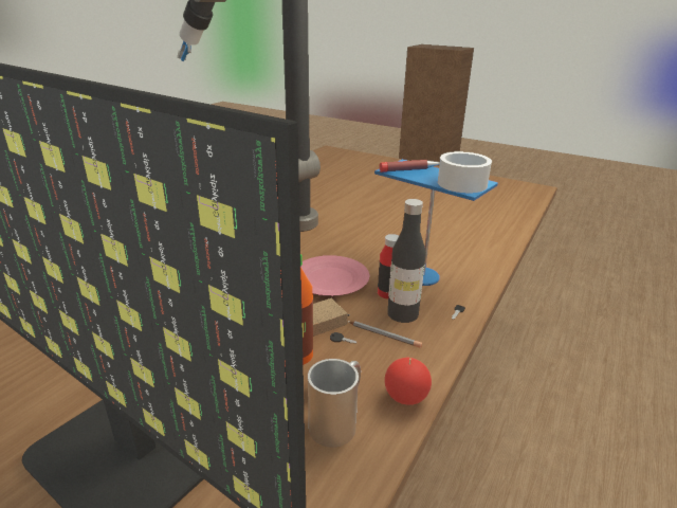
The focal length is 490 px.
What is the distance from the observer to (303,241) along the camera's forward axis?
119.8 cm

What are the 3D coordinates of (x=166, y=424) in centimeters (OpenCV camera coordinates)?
(-17.6, 17.5, 49.8)

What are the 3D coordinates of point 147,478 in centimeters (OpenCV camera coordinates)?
(-23.6, 27.8, 60.0)

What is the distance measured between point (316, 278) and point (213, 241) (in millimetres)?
713

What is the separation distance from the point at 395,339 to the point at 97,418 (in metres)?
0.48

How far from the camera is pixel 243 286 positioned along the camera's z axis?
326 mm

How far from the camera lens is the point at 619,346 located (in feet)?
7.00

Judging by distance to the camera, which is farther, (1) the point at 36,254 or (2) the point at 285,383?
(1) the point at 36,254

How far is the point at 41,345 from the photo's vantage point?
0.65 metres

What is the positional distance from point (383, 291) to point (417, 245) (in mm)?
167

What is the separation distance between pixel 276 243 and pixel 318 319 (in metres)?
0.59

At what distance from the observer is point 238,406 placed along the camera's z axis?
0.39m

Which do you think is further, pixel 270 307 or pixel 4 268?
pixel 4 268

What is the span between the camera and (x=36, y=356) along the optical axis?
81.1cm

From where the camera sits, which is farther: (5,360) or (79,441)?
(5,360)

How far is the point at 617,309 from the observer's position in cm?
238.8

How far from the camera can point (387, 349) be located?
84.1cm
